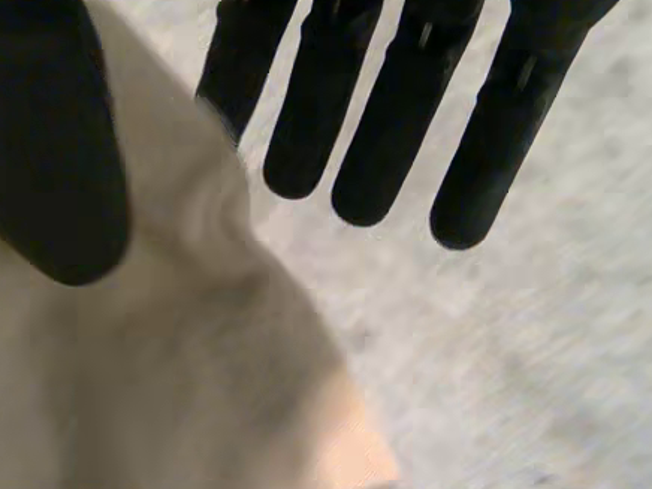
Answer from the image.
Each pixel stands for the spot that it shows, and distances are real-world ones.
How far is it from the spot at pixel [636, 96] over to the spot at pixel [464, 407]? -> approx. 307 millimetres
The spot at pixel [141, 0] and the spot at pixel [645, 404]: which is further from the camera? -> the spot at pixel [141, 0]
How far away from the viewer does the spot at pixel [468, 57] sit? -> approx. 566 millimetres
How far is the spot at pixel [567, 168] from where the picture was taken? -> approx. 539 millimetres
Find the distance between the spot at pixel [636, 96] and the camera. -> approx. 526 millimetres
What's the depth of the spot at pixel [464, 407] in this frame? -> approx. 557 millimetres
